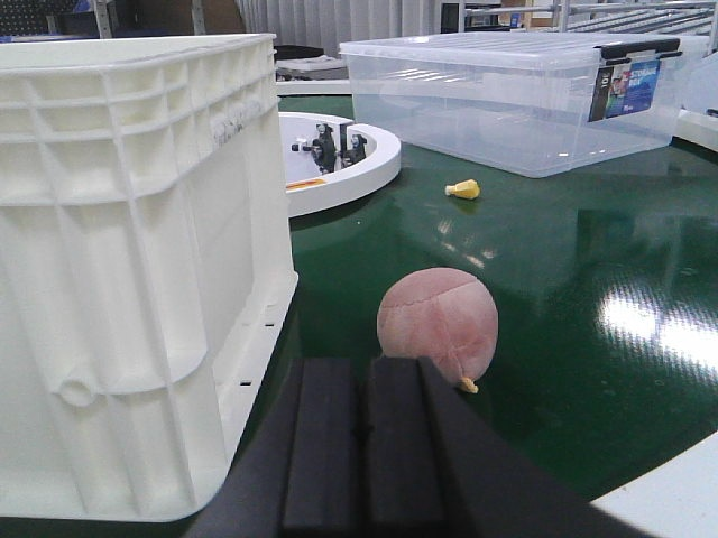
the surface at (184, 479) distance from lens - 27.6 cm
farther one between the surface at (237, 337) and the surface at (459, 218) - the surface at (459, 218)
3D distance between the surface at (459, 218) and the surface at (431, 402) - 59.4 cm
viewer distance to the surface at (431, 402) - 9.5 cm
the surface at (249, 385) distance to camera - 37.5 cm
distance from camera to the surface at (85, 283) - 23.2 cm
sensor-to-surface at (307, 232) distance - 65.4 cm
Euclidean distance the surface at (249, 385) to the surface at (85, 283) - 16.7 cm
